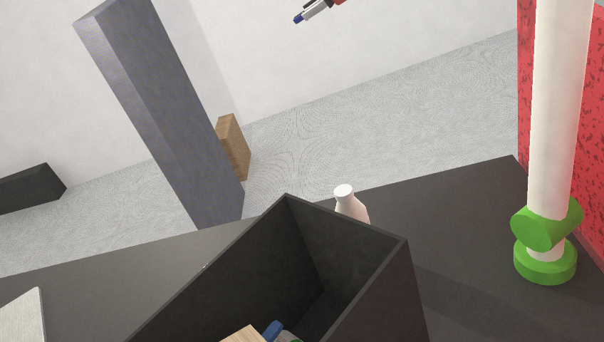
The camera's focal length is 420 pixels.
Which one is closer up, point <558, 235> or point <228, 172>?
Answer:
point <558, 235>
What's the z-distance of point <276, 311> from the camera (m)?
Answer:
0.639 m
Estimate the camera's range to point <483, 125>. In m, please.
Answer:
2.354 m
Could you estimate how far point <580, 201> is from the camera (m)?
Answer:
0.649 m
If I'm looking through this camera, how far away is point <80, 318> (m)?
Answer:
0.847 m
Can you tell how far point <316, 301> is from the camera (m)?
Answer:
0.705 m
